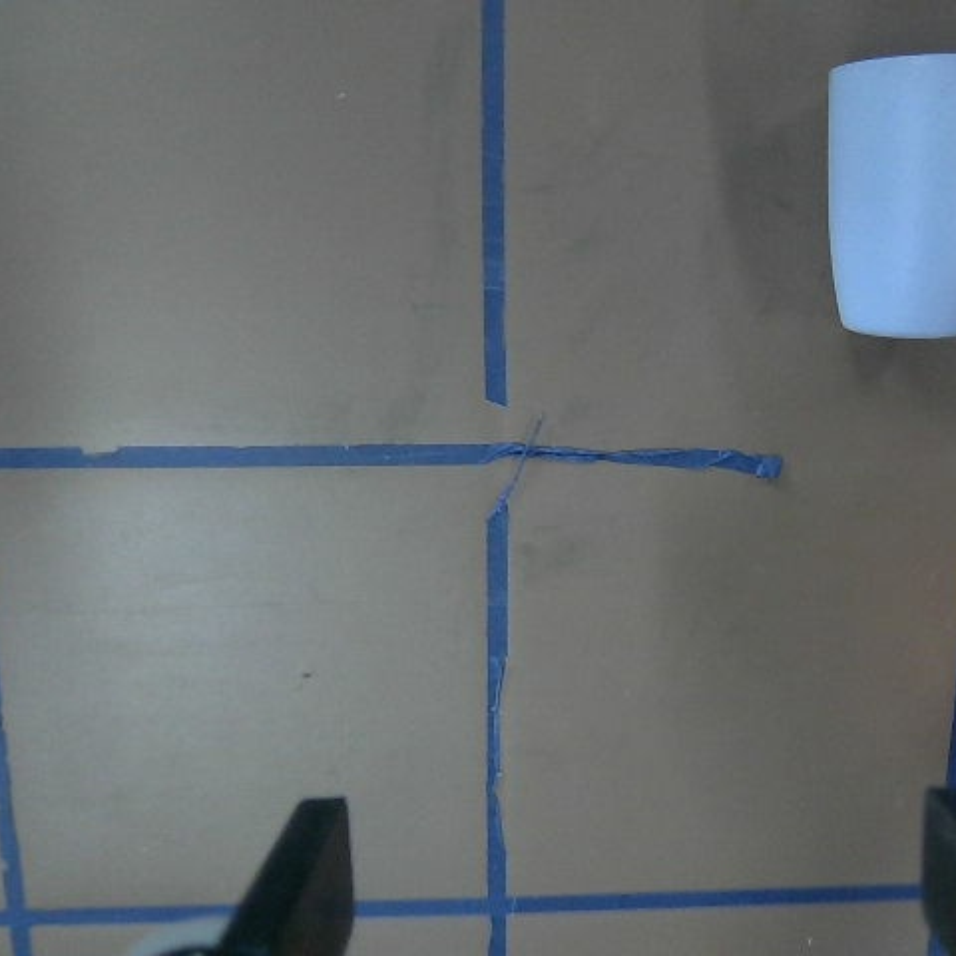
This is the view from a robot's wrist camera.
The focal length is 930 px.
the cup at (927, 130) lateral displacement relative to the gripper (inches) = right by 4.9
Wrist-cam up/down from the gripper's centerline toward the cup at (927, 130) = up
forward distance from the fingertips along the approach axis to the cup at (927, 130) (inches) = 8.1
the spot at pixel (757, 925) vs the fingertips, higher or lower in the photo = lower
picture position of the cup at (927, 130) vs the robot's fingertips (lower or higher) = higher
